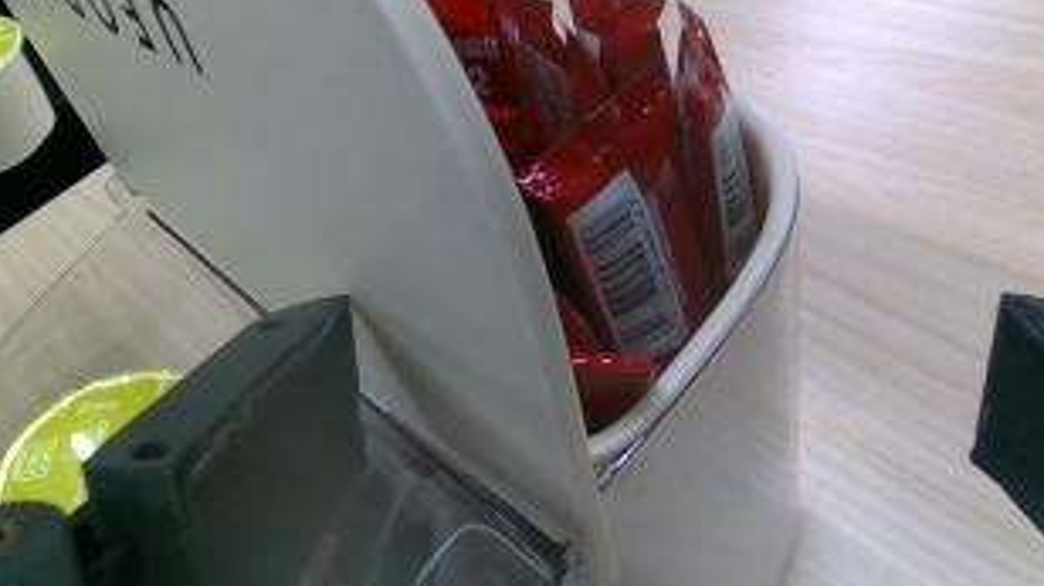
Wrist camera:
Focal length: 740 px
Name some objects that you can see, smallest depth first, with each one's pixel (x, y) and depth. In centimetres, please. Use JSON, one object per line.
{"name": "red snack packet", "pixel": [608, 384], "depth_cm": 9.6}
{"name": "red snack packet", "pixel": [608, 204], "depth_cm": 10.2}
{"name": "red snack packet", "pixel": [710, 150], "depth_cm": 10.9}

